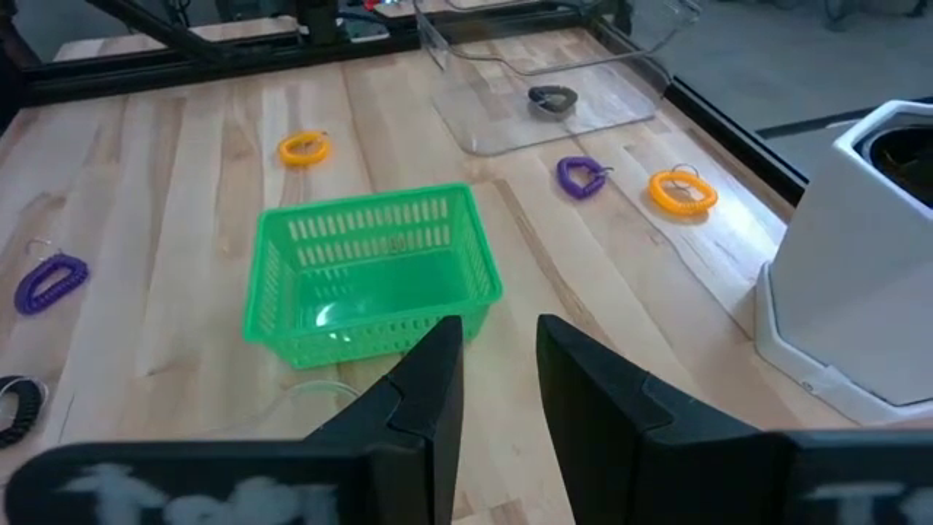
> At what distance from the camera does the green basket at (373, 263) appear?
375 millimetres
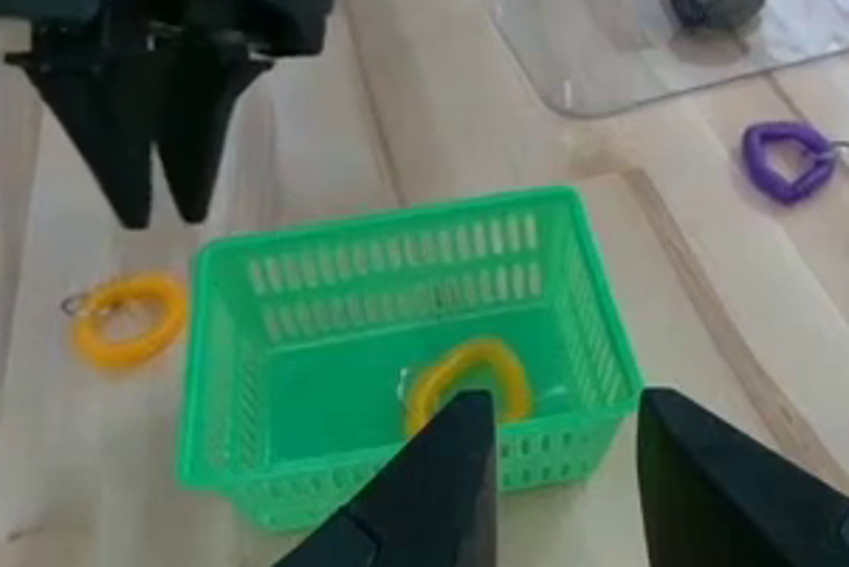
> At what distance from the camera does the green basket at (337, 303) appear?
383 millimetres
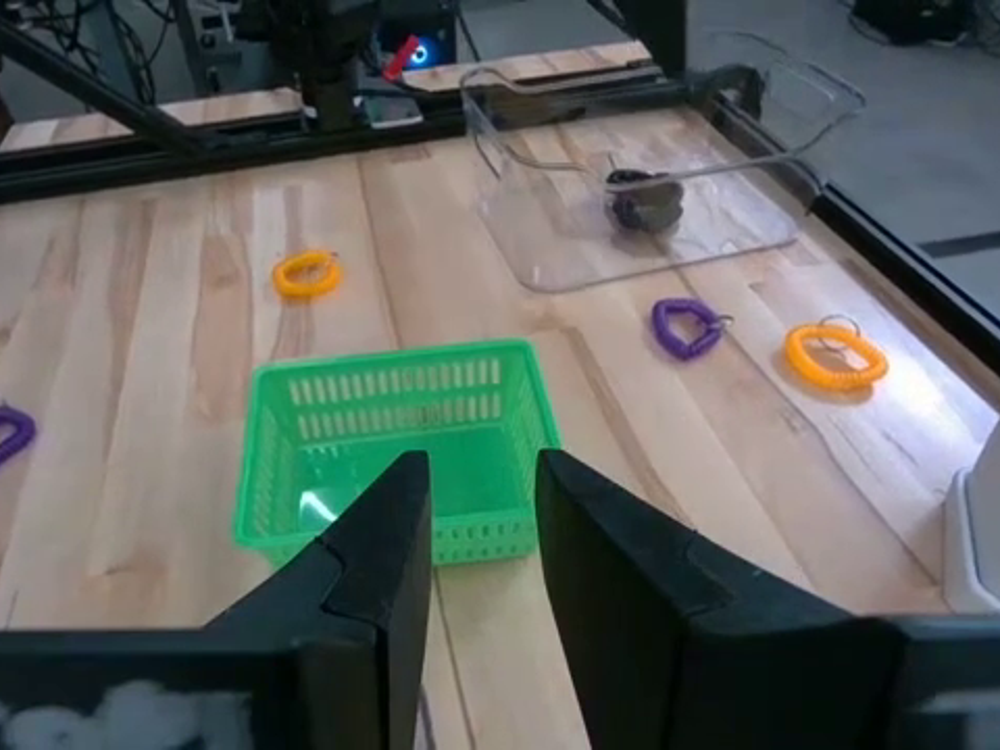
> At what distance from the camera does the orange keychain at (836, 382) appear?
406 millimetres
